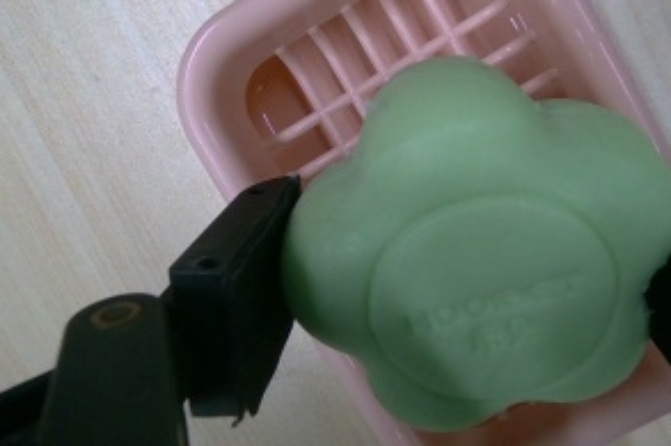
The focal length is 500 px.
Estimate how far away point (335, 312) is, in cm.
7.4
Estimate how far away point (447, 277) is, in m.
0.070
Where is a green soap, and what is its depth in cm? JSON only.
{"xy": [482, 236], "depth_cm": 6.8}
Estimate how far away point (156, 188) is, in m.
0.141
